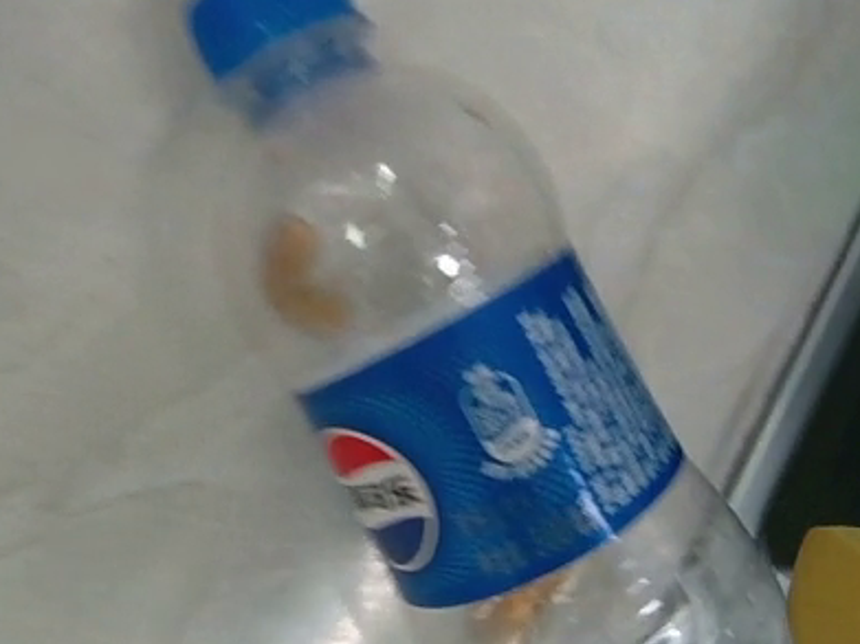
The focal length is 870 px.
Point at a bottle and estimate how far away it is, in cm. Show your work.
Position in the image: (594, 601)
Edges: (325, 453), (596, 299)
Span in pixels = √((596 - 325)² + (453 - 299)²) = 312 px
Actual span ≈ 5.2 cm
Depth = focal length · actual span / span in pixels = 870 · 5.2 / 312 = 14.5 cm
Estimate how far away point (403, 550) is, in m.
0.141
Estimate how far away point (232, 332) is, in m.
0.178
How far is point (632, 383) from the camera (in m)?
0.143
